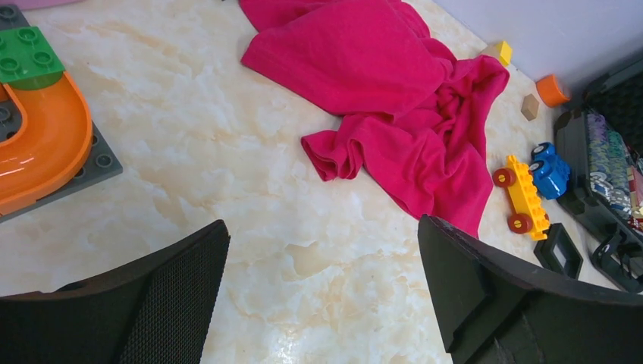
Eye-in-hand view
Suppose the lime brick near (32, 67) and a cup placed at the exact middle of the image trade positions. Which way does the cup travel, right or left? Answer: left
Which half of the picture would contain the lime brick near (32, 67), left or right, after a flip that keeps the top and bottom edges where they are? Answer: right
